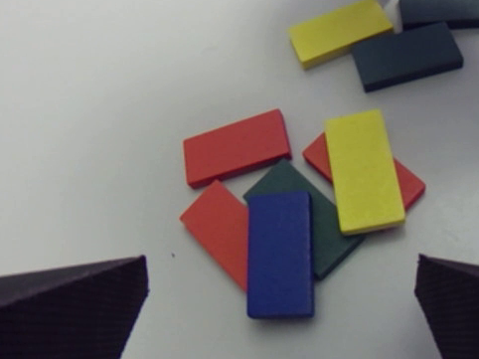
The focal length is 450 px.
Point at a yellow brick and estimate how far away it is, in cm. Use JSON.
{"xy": [322, 38], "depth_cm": 18.6}
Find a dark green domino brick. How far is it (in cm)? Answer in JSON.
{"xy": [410, 56], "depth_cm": 17.0}
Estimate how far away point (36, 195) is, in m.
0.199
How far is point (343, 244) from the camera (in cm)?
14.4
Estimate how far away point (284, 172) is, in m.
0.161
